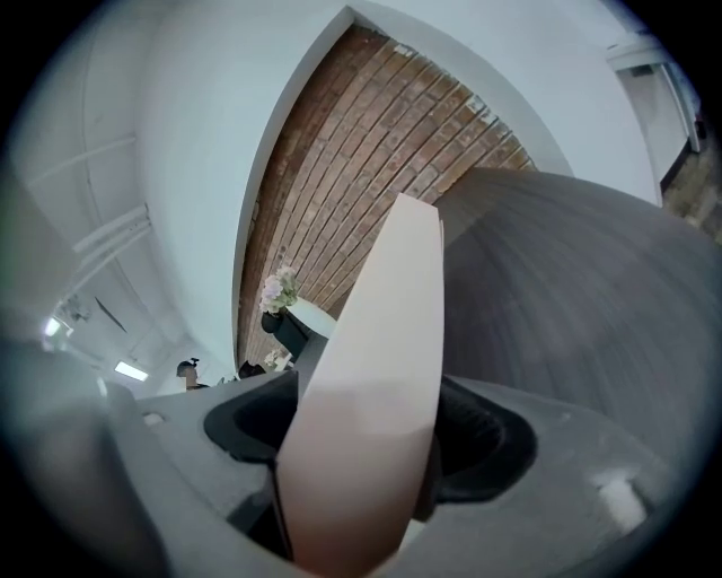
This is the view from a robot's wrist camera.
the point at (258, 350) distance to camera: 82.4 inches
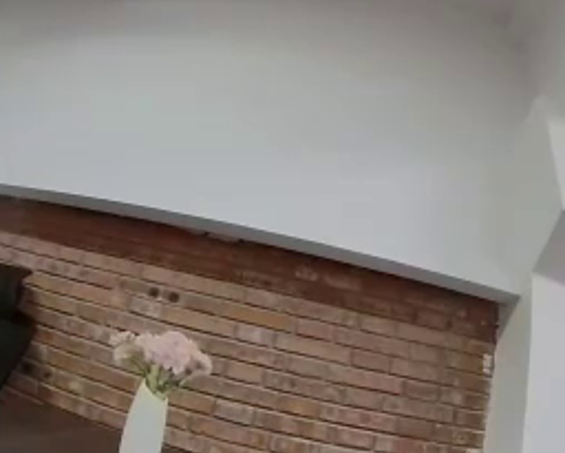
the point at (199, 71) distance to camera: 54.7 inches
